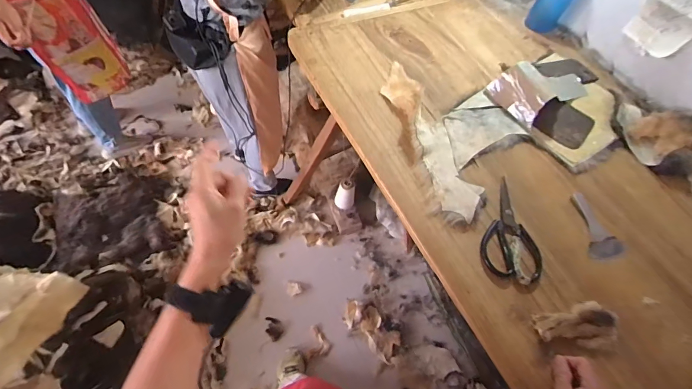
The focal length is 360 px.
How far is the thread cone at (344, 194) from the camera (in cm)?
170.0
